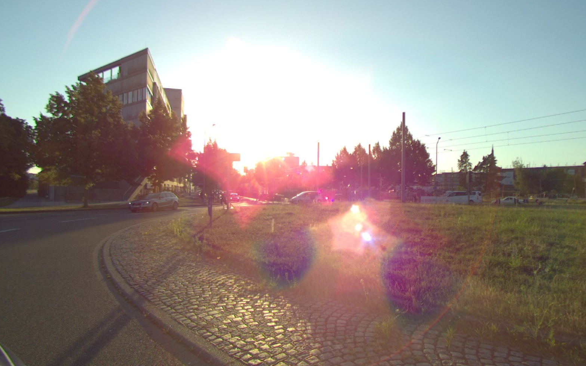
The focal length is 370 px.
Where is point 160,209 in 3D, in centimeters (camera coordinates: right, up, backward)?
(-964, -189, -2761)

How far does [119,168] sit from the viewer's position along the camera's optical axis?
130 feet

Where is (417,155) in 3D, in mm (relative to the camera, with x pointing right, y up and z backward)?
(22986, 4933, -67470)

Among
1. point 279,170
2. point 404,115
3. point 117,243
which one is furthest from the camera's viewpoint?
point 279,170

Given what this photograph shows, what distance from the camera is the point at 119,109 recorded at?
38.8 metres

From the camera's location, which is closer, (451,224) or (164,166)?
(451,224)

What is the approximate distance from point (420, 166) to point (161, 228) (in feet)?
202

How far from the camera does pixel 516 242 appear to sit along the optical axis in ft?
25.7

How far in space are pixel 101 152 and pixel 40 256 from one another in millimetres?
31701

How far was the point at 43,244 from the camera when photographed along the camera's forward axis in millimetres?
10126

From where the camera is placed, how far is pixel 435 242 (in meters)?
8.12

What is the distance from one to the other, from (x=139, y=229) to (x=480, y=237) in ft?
36.5

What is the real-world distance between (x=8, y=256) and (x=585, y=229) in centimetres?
1444

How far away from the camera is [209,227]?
39.5 feet

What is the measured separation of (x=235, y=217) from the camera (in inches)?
655

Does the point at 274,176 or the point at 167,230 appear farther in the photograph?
the point at 274,176

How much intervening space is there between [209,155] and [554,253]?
70.1 meters

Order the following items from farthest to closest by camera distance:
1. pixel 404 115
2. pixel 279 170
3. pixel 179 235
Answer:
pixel 279 170, pixel 404 115, pixel 179 235

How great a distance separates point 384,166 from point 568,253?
65693 millimetres

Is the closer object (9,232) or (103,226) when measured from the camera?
(9,232)

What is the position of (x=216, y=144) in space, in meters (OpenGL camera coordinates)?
(-14.93, 7.33, -73.47)

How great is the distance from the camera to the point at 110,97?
40058 millimetres

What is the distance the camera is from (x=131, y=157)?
37.2 metres
